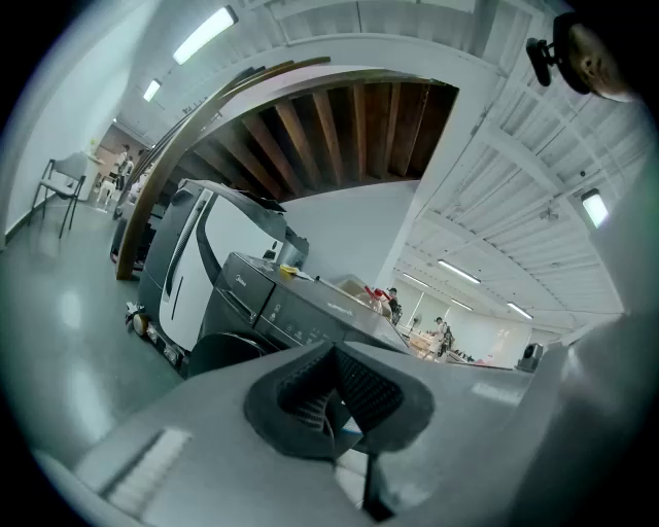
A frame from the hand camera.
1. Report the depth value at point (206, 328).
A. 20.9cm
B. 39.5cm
B
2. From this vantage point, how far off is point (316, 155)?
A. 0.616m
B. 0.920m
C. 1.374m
C
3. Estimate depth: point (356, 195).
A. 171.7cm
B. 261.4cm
A
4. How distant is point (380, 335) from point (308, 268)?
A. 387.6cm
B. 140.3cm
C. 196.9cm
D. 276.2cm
B
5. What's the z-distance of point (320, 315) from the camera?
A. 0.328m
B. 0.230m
A
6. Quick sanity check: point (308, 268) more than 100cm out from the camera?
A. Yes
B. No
A
